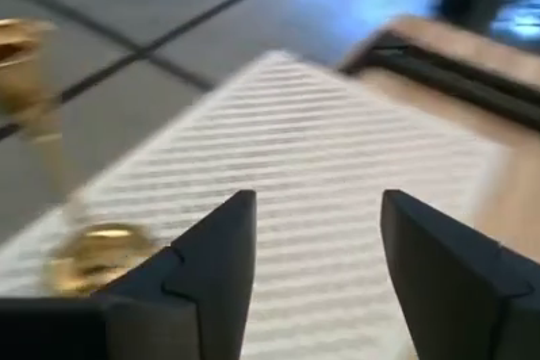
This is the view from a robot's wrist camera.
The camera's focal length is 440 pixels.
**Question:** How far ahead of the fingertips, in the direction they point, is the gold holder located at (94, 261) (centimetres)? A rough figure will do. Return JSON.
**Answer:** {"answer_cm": 13}

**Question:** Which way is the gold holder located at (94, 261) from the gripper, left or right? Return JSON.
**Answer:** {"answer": "left"}

